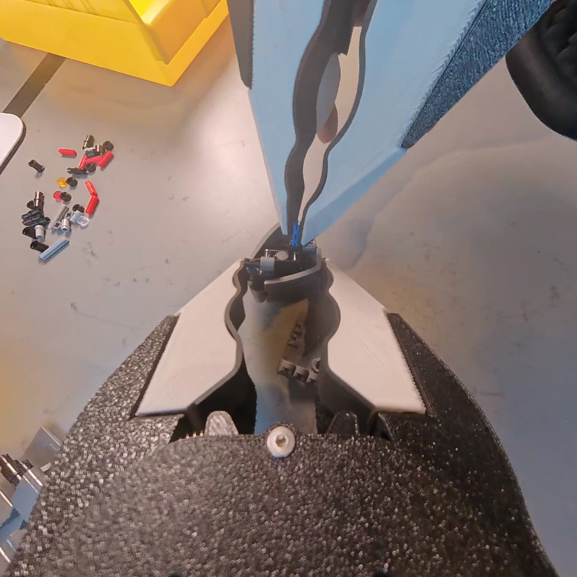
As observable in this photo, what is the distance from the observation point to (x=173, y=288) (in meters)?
0.175

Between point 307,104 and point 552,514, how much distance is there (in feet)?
0.702

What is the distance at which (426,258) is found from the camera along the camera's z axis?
6.20 inches

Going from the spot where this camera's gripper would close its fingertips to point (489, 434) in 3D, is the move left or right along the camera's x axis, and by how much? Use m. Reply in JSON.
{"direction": "right", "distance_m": 0.048}

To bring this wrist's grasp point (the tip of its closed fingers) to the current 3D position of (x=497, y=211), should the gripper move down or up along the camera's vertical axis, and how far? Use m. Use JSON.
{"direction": "up", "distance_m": 0.037}

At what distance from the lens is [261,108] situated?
0.092 meters

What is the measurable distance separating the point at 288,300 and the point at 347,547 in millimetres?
127

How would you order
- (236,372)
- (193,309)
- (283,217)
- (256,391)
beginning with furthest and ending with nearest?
1. (256,391)
2. (283,217)
3. (193,309)
4. (236,372)

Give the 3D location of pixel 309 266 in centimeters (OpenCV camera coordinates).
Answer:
(1.2, -1.3, 14.5)

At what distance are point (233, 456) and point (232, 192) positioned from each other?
0.183m

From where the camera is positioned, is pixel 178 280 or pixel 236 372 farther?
pixel 178 280

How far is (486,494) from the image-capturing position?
0.048 meters

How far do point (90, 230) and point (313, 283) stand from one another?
19.1 centimetres

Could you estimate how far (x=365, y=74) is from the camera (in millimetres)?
73

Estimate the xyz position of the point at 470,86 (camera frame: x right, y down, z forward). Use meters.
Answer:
(0.050, -0.055, 0.066)

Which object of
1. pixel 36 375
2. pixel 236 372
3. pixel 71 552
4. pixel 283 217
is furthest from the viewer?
pixel 36 375

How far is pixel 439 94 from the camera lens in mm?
69

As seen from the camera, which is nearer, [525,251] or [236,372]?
[236,372]

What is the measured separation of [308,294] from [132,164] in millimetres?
196

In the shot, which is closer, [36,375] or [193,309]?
[193,309]

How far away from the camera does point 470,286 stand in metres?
0.149

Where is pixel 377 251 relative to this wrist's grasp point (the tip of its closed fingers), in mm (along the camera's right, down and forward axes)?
(60, -10, 11)

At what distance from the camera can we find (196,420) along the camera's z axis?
0.063 m

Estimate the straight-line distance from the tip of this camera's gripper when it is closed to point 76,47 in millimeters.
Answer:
322

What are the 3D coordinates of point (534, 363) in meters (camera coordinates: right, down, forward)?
(0.135, 0.041, 0.133)

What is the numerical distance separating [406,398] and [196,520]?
0.054 metres

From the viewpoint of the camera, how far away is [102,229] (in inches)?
7.77
